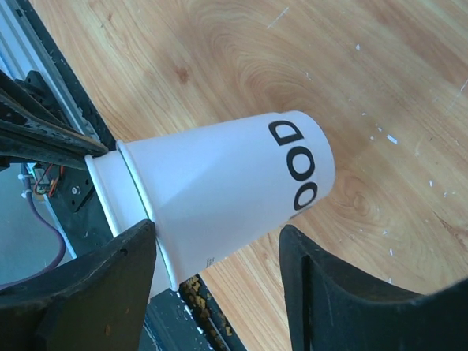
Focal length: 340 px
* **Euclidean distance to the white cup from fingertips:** 27mm
